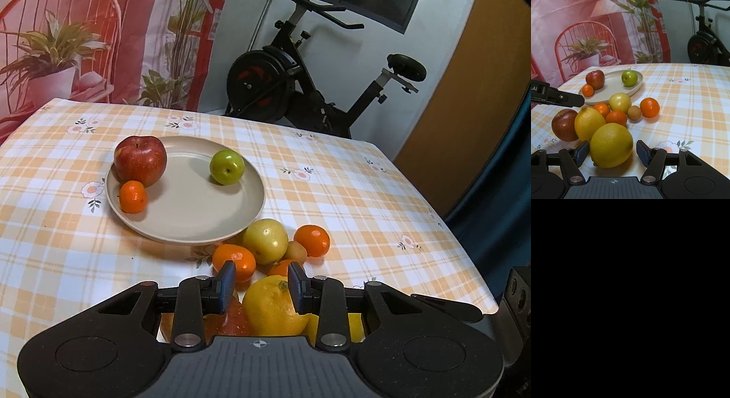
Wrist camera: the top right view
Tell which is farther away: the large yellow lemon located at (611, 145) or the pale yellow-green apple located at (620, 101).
The pale yellow-green apple.
